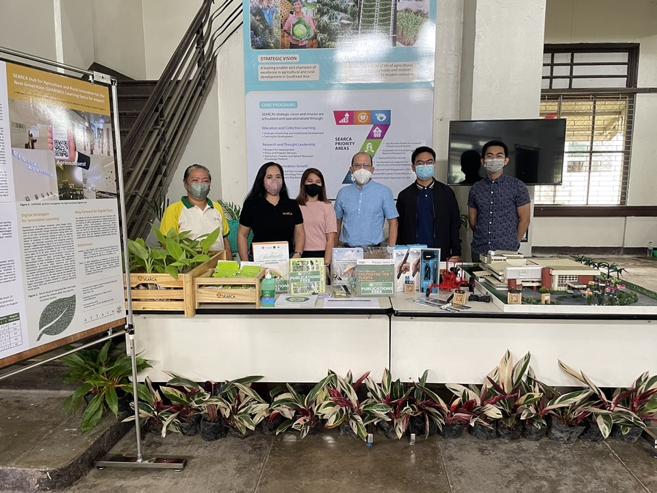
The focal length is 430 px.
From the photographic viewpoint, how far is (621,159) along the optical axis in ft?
26.2

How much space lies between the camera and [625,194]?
26.3 feet

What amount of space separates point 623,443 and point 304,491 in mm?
1613

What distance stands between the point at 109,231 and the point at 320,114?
9.89ft

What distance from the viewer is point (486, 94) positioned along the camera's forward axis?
402 centimetres

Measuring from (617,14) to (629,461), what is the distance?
837 cm

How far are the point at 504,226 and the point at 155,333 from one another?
8.17 ft

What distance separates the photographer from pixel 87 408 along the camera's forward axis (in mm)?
2170

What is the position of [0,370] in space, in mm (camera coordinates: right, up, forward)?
(-2346, -888, 3104)

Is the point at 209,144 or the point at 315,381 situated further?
the point at 209,144

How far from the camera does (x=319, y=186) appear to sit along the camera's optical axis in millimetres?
3268

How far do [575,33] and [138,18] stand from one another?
7264mm

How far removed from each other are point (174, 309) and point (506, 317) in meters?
1.64

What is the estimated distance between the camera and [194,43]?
4848mm

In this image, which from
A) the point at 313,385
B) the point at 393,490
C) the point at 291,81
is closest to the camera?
the point at 393,490

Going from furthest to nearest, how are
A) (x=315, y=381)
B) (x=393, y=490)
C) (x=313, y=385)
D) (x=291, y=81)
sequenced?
(x=291, y=81)
(x=313, y=385)
(x=315, y=381)
(x=393, y=490)

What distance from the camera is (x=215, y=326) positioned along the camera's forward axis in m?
2.19

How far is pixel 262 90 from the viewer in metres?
4.50

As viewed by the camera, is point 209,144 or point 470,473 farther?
point 209,144

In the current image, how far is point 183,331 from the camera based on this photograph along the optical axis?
221 centimetres

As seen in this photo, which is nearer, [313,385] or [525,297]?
[525,297]

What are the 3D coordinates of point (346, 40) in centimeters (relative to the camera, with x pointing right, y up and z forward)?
(18, 209, 439)

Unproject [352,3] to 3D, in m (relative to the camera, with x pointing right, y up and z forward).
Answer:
(0.24, 2.44, 4.37)
